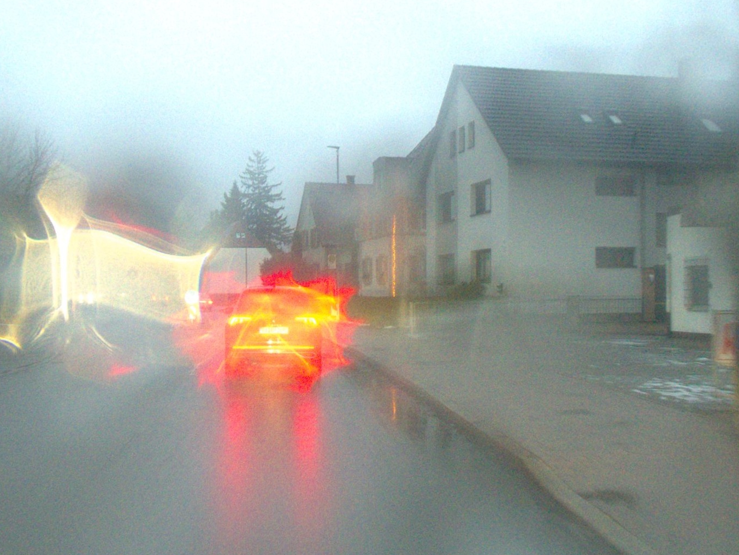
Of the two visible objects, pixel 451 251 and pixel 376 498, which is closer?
pixel 376 498

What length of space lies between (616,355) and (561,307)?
16248 mm

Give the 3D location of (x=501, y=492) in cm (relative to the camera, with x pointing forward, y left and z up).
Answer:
(708, -105, -163)

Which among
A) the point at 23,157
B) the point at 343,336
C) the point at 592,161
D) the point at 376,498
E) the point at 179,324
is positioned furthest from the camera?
the point at 23,157

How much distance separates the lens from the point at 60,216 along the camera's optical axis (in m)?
50.7

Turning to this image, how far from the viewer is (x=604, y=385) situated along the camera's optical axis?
1349cm

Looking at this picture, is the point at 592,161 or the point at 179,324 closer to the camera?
the point at 592,161

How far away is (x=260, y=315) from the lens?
15.4 metres

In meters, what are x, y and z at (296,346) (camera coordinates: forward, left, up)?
(15.33, 1.28, -1.14)

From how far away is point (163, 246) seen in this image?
38234 mm

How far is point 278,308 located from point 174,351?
24003 mm

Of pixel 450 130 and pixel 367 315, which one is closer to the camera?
pixel 367 315

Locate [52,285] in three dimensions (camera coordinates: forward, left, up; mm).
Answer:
(46376, 16945, -396)

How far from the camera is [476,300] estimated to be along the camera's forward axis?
35.4 meters

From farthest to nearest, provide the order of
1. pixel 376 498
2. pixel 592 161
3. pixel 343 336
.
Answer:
pixel 592 161 > pixel 343 336 > pixel 376 498

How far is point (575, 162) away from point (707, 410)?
26.2 m

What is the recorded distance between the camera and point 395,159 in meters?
54.9

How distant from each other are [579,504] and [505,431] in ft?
9.16

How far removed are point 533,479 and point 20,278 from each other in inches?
1581

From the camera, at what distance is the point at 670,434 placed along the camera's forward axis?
351 inches

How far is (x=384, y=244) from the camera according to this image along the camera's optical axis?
2122 inches

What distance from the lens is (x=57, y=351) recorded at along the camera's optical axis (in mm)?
24503

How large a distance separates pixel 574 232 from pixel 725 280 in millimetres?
11211
